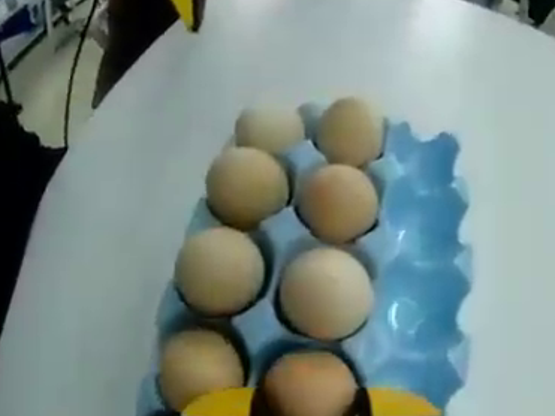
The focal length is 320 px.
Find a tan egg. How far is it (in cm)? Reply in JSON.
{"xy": [338, 202], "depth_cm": 14.1}
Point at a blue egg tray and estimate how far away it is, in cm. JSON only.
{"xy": [412, 347], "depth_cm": 13.6}
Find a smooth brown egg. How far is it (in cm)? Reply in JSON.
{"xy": [202, 365], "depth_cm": 11.0}
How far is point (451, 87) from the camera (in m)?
0.26
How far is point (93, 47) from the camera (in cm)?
164.7
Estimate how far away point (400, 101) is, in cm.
24.2
